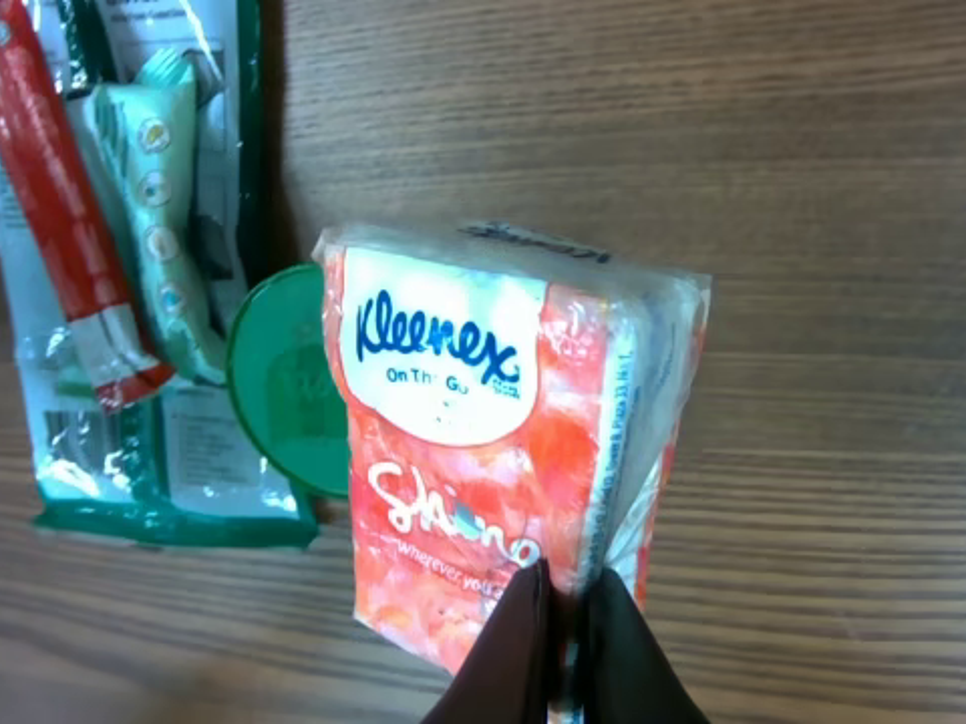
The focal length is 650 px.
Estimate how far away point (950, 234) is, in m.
0.204
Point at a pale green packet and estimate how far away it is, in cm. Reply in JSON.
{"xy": [145, 111], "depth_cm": 22.4}
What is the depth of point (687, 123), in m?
0.214
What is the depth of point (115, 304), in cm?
22.5
